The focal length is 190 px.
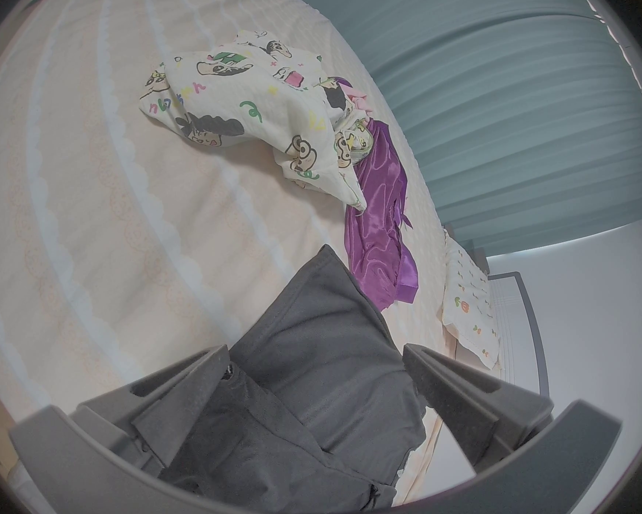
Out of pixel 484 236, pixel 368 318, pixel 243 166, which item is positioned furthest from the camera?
pixel 484 236

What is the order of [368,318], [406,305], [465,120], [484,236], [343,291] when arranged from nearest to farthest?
[343,291], [368,318], [406,305], [465,120], [484,236]

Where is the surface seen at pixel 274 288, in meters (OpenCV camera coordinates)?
(-0.044, 0.030, 0.175)

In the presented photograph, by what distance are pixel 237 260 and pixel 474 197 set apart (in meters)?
1.615

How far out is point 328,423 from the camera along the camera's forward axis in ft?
0.590

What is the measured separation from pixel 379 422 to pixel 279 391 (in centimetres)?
23.3

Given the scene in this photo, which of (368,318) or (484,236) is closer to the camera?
(368,318)

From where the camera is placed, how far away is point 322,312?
0.663 ft

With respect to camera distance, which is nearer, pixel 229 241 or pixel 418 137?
pixel 229 241

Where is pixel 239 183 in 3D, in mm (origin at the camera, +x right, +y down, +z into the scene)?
(-78, -70, 166)

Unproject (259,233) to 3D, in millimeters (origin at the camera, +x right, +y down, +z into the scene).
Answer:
(-58, -23, 175)

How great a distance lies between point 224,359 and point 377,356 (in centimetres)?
24.2

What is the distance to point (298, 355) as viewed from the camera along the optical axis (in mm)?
171

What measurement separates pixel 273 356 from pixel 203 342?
6.1cm

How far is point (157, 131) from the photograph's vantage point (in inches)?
4.42

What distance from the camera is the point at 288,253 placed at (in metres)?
0.194

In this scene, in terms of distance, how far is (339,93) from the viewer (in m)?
0.186

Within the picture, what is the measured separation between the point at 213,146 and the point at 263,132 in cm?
5.5

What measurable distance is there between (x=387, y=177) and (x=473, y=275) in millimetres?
975

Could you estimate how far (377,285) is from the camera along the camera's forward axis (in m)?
0.271

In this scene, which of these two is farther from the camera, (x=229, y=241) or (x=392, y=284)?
(x=392, y=284)

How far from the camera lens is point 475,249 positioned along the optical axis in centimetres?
126.9

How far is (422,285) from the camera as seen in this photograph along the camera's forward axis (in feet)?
1.694
